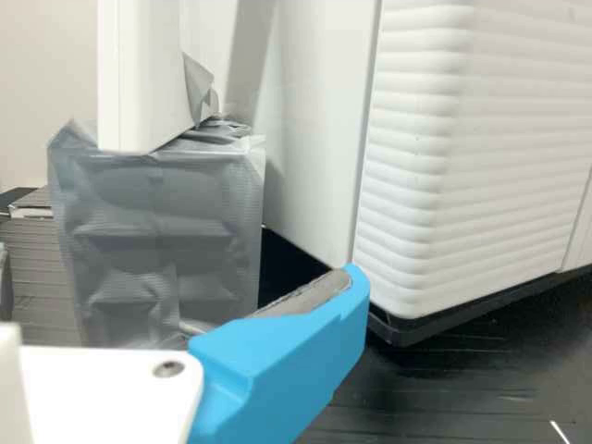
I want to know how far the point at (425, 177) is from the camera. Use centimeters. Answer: The depth is 16.5 centimetres.
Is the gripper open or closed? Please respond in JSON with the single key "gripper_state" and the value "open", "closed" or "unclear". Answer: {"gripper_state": "unclear"}
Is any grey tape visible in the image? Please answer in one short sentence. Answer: Yes, grey tape is visible in the image.
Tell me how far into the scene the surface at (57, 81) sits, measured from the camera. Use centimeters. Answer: Roughly 79.4 centimetres from the viewpoint.
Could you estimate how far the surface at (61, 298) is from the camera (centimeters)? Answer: About 27.3 centimetres.
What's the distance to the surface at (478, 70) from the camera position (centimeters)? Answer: Estimated at 15.4 centimetres.
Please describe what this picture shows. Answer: The picture shows a close view of a blue gripper finger with a grey pad on a white mount, in front of a white object with a ridged surface and a block covered in grey tape, with a dark surface below.
